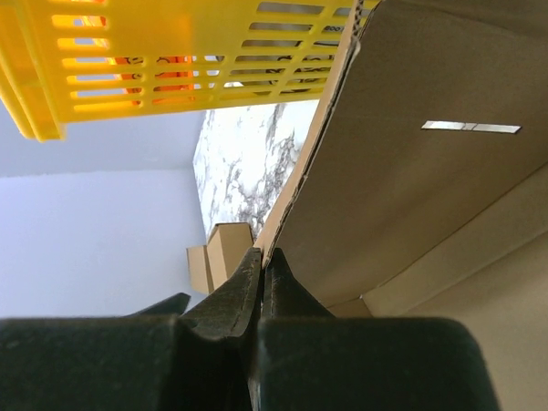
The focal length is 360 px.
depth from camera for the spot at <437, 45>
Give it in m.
Approximately 0.092 m

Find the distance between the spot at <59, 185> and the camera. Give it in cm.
Approximately 83.6 cm

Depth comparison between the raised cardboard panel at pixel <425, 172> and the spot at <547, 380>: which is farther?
The spot at <547, 380>

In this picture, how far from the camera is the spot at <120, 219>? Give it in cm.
Approximately 84.9 cm

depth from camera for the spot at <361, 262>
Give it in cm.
Approximately 21.8 cm

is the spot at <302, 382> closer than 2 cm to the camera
Nope

